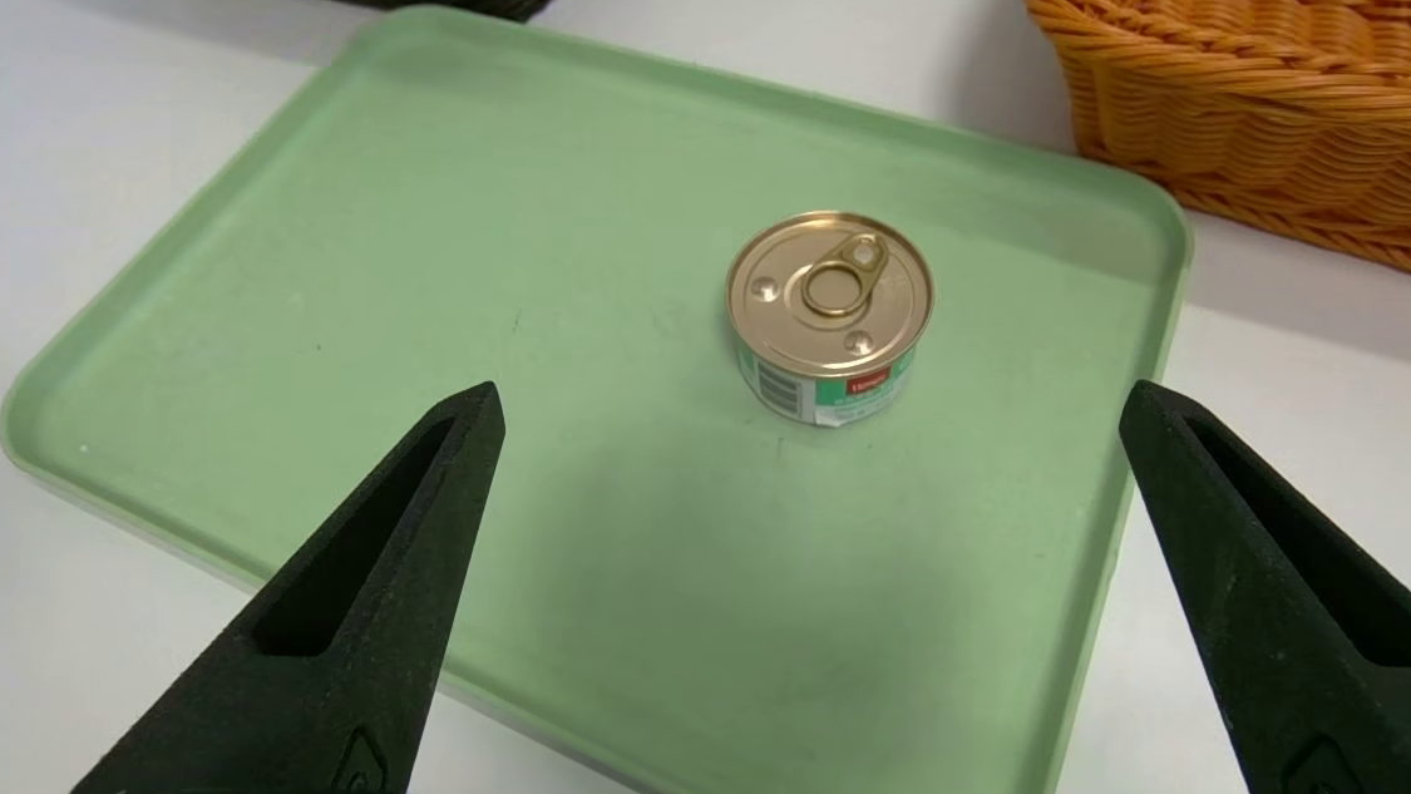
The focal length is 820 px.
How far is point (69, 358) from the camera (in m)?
0.318
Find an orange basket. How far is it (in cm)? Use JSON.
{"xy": [1320, 107], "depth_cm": 23.0}
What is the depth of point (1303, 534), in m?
0.089
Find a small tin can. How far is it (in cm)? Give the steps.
Location: (829, 285)
Edge pixels: (785, 414), (858, 215)
Apparent size = √((858 − 785)² + (414 − 215)²) = 212 px
Physical size ≈ 7.2 cm
Depth = focal length × physical size ÷ apparent size = 820 × 7.2 ÷ 212 = 27.8 cm
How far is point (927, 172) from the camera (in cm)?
33.6
